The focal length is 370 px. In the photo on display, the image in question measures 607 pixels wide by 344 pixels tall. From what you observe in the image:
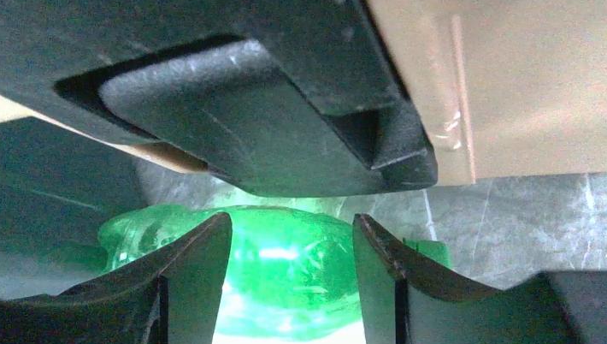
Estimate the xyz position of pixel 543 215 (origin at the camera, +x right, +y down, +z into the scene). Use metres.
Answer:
(0.102, 0.018, 0.155)

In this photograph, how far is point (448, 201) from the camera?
0.174 metres

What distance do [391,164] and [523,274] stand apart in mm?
121

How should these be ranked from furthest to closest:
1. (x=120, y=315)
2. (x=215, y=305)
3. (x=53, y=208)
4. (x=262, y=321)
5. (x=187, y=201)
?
(x=187, y=201) → (x=53, y=208) → (x=262, y=321) → (x=215, y=305) → (x=120, y=315)

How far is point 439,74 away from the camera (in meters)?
0.045

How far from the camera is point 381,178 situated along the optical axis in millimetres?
76

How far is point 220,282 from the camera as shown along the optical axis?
132mm

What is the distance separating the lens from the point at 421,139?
0.203 ft

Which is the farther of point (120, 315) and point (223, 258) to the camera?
point (223, 258)

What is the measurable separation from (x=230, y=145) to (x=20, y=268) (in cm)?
14.3

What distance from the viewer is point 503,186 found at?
0.166 metres

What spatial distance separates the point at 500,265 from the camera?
157 millimetres

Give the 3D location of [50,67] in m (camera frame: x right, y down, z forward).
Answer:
(-0.030, -0.012, 0.043)

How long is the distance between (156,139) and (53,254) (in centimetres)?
13.8

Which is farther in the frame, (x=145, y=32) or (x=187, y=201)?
(x=187, y=201)

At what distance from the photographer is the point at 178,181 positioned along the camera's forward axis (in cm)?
25.7

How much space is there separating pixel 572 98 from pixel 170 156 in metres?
0.090

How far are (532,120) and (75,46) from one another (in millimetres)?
102

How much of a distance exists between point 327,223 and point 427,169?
0.270 ft

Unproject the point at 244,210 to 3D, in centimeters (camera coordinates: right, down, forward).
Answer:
(-2.5, 1.6, 15.9)

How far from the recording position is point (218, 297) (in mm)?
130

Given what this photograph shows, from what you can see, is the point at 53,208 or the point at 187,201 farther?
the point at 187,201

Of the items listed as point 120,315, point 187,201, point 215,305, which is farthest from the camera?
point 187,201
